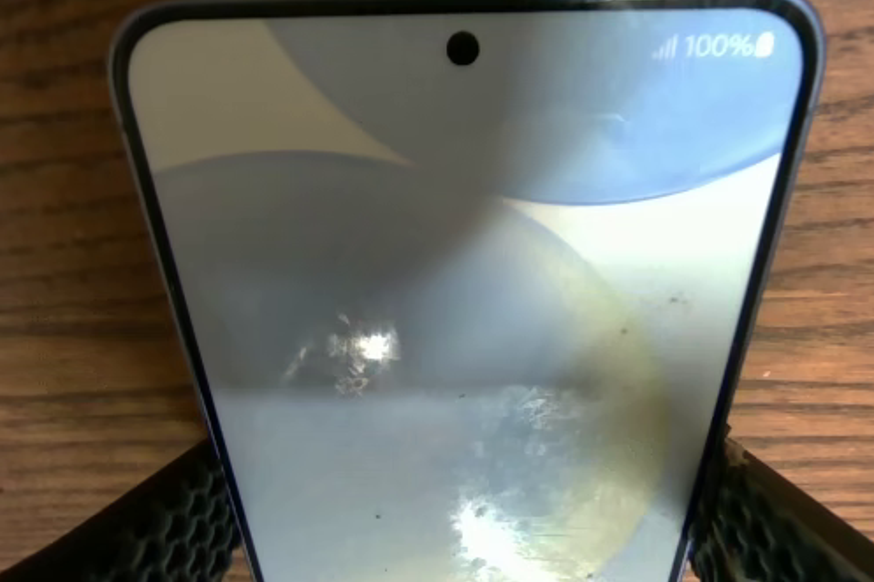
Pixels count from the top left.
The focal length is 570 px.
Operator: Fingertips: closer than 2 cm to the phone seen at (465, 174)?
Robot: No
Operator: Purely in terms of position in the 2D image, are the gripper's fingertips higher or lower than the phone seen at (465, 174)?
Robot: Lower
